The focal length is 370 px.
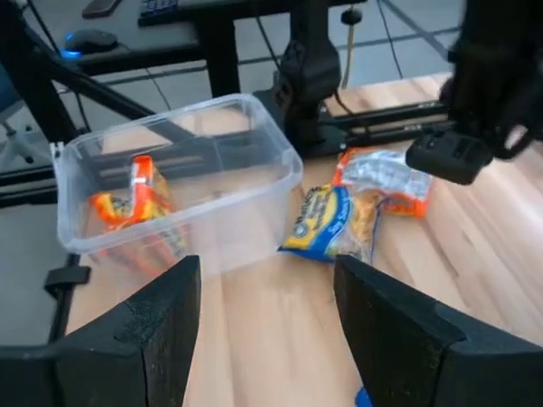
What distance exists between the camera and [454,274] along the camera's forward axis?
464mm

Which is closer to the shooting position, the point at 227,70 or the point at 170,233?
the point at 170,233

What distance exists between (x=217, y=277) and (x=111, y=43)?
63.9 centimetres

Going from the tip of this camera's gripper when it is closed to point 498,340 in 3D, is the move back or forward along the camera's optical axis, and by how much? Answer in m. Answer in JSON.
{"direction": "back", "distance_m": 0.046}

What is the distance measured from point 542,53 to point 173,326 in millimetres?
317

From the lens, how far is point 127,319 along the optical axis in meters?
0.064

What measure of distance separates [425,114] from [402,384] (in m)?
0.671

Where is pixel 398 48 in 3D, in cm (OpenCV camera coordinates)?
(89.5, -110.5, 269.6)

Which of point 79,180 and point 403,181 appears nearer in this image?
point 79,180

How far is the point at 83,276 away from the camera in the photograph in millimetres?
469

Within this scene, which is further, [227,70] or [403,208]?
[227,70]

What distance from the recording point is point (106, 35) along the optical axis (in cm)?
81.8

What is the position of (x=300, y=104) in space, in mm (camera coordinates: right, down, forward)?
(40, -143, 538)

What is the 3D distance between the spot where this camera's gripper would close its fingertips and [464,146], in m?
0.254

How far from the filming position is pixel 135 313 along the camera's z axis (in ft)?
0.217

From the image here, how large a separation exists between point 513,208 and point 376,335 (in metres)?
0.542

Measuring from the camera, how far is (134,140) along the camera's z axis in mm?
505

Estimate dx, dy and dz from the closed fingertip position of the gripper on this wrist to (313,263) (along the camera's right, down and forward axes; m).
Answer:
(0.053, 0.059, 0.369)

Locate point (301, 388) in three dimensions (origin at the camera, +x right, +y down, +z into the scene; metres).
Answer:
(0.030, 0.189, 0.378)

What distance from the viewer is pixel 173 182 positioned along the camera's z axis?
58.5 centimetres

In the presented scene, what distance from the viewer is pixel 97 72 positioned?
0.805 meters

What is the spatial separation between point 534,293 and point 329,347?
9.66 inches

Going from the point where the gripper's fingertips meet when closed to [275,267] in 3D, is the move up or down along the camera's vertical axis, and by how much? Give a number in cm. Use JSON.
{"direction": "down", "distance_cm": 6.3}

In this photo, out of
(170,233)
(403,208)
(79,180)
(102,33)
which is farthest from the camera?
(102,33)

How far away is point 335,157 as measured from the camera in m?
0.613

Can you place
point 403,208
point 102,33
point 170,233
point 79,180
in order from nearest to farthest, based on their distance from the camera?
point 170,233 → point 79,180 → point 403,208 → point 102,33

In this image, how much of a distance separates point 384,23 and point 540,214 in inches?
107.93
